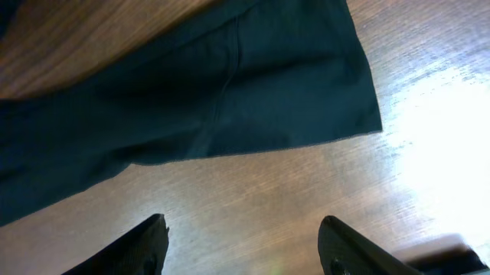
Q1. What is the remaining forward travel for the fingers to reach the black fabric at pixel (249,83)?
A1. About 11.5 centimeters.

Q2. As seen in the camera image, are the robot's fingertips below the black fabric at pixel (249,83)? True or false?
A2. True.

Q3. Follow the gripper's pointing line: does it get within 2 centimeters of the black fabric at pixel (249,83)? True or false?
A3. False.

